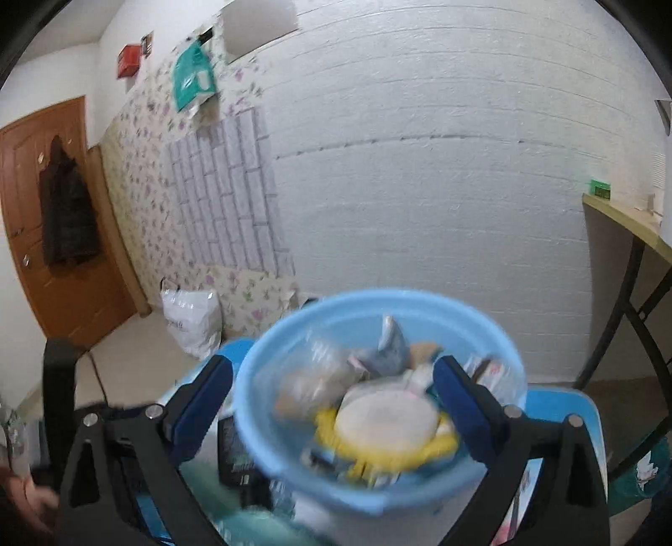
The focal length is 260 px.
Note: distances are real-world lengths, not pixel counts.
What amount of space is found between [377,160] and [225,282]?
840 mm

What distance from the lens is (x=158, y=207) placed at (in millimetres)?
1083

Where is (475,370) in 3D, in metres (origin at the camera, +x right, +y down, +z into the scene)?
(0.107, 0.066, 0.166)

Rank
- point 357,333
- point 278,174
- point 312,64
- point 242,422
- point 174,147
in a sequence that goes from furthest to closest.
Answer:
1. point 174,147
2. point 278,174
3. point 312,64
4. point 357,333
5. point 242,422

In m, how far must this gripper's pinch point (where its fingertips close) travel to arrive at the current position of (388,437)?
0.068

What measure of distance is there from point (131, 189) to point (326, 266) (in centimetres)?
135.7

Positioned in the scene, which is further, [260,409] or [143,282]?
[143,282]

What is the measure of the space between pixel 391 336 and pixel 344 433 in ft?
0.405

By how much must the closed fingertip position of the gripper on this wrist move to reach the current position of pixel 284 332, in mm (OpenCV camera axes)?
(-55, 17, 145)

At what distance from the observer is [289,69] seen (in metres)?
0.542

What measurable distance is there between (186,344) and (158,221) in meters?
0.681

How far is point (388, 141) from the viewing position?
1.840 feet

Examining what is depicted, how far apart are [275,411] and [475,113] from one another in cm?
67.6

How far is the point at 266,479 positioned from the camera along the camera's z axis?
182mm

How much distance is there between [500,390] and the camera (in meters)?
0.139

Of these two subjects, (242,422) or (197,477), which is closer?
(242,422)

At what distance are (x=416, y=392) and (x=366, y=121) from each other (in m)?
0.622

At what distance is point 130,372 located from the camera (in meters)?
1.140

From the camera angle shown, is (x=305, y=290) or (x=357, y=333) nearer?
(x=357, y=333)

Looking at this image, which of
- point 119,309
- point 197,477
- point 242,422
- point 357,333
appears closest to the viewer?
point 242,422

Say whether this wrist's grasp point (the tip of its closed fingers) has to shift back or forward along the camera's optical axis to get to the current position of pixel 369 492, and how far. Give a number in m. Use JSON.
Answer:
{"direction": "back", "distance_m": 0.020}

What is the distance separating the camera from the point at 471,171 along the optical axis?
0.511m

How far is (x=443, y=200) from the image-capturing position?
22.70 inches

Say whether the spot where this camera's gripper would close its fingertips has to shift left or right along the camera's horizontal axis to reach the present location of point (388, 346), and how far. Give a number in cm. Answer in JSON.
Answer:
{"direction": "right", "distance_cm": 5.3}

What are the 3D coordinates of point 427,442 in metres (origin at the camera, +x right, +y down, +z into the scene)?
(0.061, 0.103, 0.135)

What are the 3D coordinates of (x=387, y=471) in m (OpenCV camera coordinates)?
(0.033, 0.117, 0.127)

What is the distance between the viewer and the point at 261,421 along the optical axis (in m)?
0.179
